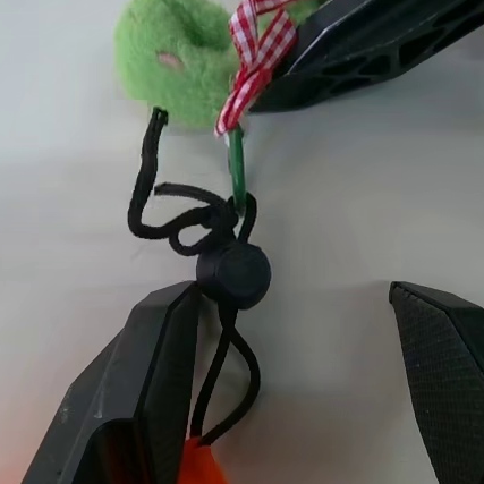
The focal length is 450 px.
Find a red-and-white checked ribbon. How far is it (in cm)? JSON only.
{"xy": [260, 56], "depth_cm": 9.9}
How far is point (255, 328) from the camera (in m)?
0.101
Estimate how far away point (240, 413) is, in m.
0.095
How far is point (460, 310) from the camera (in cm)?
7.8
